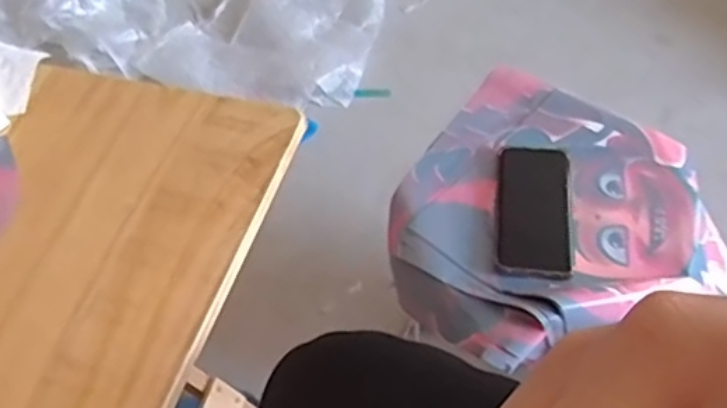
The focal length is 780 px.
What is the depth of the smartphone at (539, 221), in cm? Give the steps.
Opposite edges: (535, 148), (534, 274)
Actual span parallel to the image plane ≈ 13.3 cm
Apparent span = sqrt((535 - 534)^2 + (274 - 148)^2) = 126 px
Distance = focal length * actual span / apparent span = 780 * 13.3 / 126 = 82.3 cm
